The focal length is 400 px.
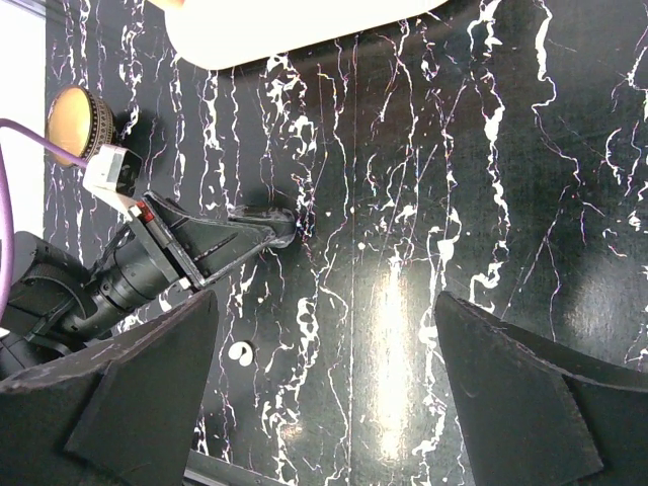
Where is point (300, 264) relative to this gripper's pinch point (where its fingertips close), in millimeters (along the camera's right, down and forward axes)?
(-27, -1, 268)

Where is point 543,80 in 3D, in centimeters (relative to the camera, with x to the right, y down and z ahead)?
(16.9, -13.1, 30.8)

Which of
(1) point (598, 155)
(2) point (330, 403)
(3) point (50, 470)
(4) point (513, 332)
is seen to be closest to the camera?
(3) point (50, 470)

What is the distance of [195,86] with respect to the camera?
496 millimetres

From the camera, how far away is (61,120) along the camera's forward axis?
541 mm

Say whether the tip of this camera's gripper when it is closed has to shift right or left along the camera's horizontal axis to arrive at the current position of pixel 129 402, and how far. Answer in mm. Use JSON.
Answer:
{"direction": "left", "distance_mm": 41}

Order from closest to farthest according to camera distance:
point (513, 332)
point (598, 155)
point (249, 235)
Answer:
point (513, 332) < point (598, 155) < point (249, 235)

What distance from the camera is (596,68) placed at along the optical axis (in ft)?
0.955

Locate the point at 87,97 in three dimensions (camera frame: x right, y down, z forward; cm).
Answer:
(-31.3, -19.5, 51.1)

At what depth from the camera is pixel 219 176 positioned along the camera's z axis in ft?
1.555

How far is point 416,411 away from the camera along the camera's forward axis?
35.5 cm

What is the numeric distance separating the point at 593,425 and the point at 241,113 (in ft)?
1.512

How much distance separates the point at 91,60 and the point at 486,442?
28.94 inches

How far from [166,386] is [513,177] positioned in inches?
11.92

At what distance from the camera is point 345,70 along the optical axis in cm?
39.3

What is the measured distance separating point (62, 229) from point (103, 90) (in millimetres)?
234

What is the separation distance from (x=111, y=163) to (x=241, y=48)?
18.4 cm

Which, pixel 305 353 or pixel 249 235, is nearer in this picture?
pixel 249 235

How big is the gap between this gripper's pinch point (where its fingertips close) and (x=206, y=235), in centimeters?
22.9

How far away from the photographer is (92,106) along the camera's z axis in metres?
0.509

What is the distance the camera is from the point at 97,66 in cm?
60.1

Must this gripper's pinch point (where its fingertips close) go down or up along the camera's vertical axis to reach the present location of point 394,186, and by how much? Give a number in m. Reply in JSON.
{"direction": "up", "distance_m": 0.075}

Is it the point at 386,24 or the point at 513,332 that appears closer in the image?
the point at 513,332

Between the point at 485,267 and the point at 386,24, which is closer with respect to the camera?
the point at 485,267

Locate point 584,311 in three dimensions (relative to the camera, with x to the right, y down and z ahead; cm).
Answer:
(19.2, 4.8, 29.3)

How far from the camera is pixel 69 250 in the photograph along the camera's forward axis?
0.633 m

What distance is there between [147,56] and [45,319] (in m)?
0.393
